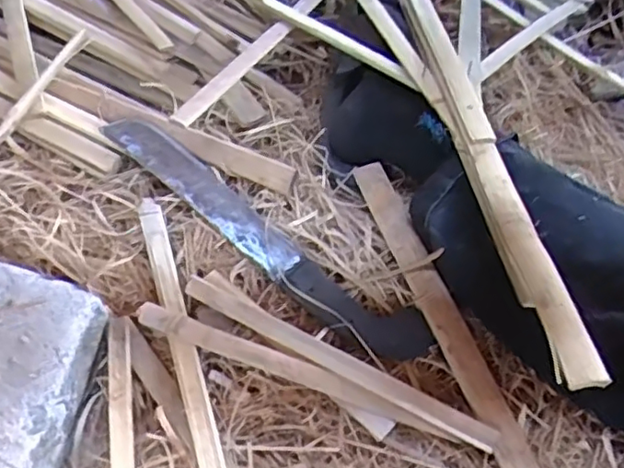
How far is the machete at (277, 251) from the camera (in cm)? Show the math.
Edge pixels: (101, 128), (426, 354)
True span ≈ 38.2 cm
Span in pixels = sqrt((426 - 101)^2 + (354 - 128)^2) = 396 px
Focal length ≈ 650 px
Distance = focal length * true span / span in pixels = 650 * 38.2 / 396 = 62.7 cm
